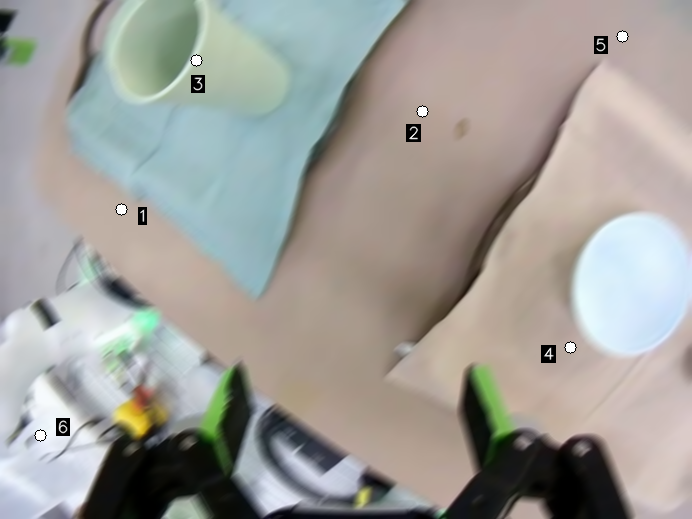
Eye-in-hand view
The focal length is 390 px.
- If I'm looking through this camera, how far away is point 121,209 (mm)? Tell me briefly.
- Estimated at 450mm.
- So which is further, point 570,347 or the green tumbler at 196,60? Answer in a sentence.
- Point 570,347 is further away.
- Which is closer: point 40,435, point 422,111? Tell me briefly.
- Should be point 422,111.
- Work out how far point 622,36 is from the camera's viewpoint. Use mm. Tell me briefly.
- Roughly 255mm from the viewpoint.
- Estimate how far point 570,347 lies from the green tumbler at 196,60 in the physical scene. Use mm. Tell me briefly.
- roughly 383mm
